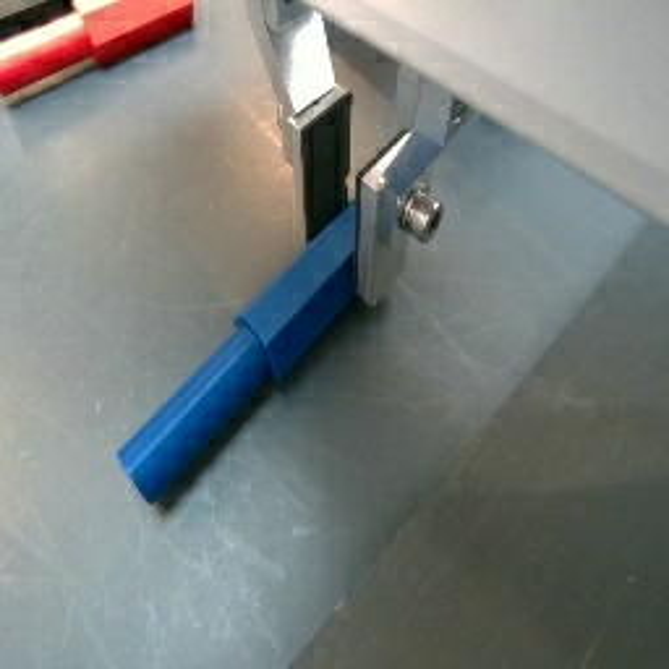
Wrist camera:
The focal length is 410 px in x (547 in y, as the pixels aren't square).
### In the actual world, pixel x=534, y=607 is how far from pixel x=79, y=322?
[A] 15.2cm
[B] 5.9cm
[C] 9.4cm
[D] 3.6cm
[A] 15.2cm

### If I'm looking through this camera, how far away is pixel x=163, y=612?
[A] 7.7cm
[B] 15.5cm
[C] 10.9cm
[C] 10.9cm

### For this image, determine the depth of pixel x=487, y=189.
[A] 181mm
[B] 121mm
[A] 181mm

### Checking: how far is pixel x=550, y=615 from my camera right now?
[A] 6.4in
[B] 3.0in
[B] 3.0in

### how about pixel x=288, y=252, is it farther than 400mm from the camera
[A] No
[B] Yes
[A] No

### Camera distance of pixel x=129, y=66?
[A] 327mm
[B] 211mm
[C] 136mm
[B] 211mm

